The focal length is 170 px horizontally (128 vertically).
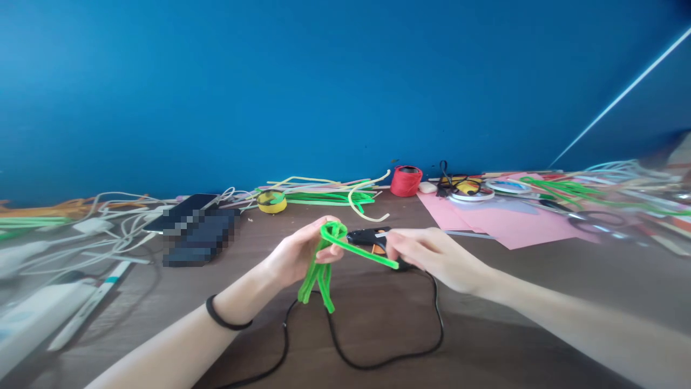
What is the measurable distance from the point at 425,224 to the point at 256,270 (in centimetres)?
31.9

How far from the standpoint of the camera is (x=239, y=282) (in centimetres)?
18.7

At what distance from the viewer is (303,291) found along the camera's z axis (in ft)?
0.682

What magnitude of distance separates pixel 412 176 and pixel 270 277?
0.379 m

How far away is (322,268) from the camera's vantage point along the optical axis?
20.8cm

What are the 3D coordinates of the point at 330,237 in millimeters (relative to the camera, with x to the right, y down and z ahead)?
(-9, 55, 171)

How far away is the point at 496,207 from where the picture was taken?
1.290ft

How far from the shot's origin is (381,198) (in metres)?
0.454

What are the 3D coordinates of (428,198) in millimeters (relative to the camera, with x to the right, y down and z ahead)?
(229, 6, 442)

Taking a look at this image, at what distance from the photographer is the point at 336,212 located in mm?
409

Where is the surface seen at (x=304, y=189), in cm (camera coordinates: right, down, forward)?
(-9.3, -2.5, 45.4)

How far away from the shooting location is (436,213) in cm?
38.6

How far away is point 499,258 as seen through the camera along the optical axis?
0.285 metres

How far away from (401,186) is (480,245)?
8.57 inches

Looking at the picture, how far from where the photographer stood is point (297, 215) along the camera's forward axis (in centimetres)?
40.7

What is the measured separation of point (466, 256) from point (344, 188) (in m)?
0.330

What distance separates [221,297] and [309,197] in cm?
30.9
